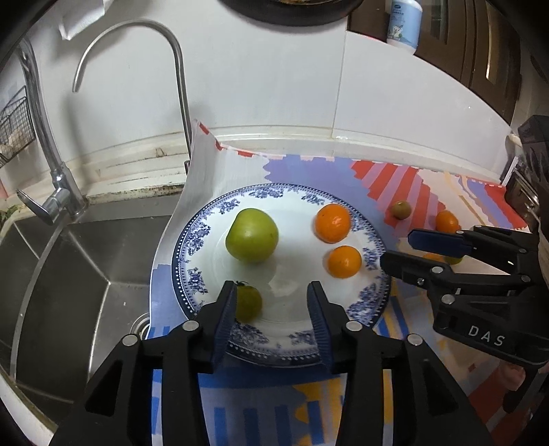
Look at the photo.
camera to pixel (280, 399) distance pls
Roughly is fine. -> 5 inches
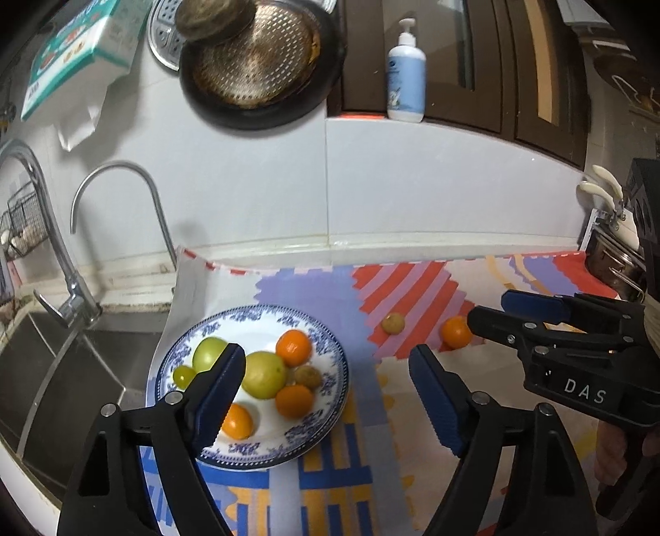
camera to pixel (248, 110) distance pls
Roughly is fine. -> 10 inches
